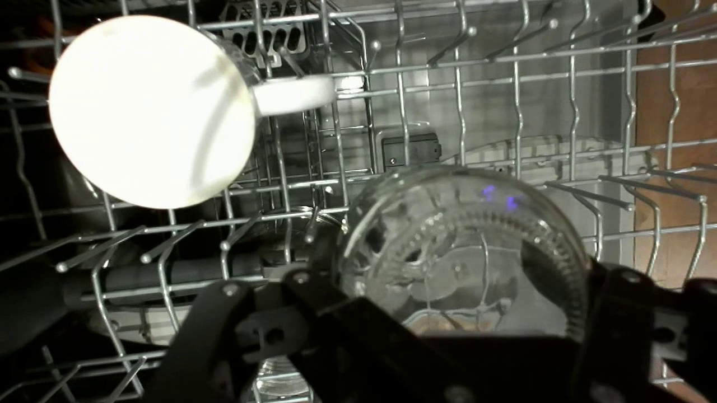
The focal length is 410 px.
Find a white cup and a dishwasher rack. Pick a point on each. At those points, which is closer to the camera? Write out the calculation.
White cup: pixel (160, 101), depth ≈ 17.1 cm
Dishwasher rack: pixel (289, 189), depth ≈ 29.7 cm
Comparison: 17.1 < 29.7
Answer: white cup
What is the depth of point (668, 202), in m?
0.893
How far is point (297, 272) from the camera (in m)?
0.118
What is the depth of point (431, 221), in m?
0.140
